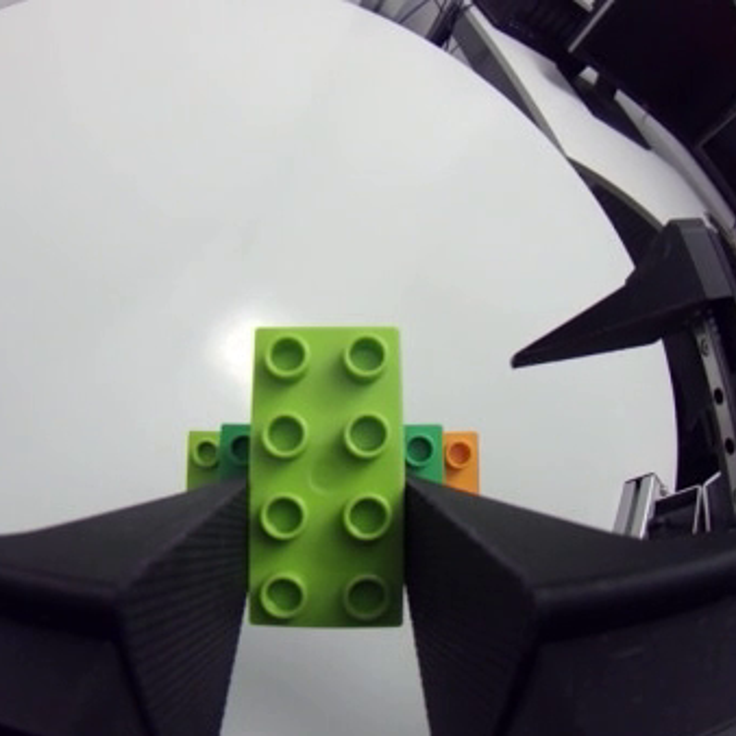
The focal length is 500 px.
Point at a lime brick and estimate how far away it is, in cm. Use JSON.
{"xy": [325, 473], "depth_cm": 9.4}
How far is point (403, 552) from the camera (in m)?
0.091
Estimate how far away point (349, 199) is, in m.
0.439
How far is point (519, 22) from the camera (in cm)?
95.0
